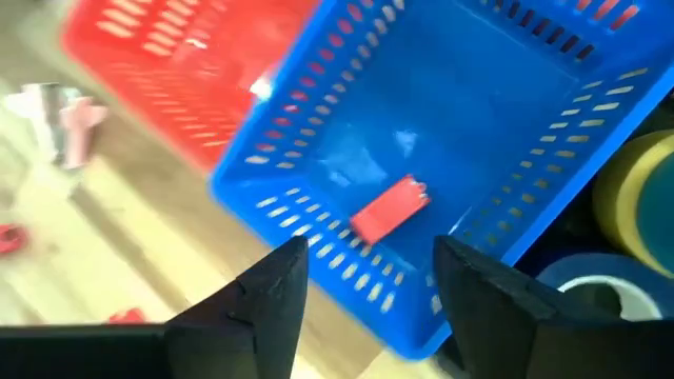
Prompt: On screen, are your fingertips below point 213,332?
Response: no

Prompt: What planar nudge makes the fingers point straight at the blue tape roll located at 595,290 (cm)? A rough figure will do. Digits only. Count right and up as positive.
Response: [10, -3]

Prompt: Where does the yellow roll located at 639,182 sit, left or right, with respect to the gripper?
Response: right

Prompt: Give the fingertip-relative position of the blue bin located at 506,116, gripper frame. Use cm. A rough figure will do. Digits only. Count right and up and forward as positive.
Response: [7, 3, 7]

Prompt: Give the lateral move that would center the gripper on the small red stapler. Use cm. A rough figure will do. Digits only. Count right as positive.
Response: 1

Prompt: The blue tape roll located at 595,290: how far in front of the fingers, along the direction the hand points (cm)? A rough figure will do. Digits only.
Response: 2

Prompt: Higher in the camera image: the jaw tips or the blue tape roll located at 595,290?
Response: the jaw tips

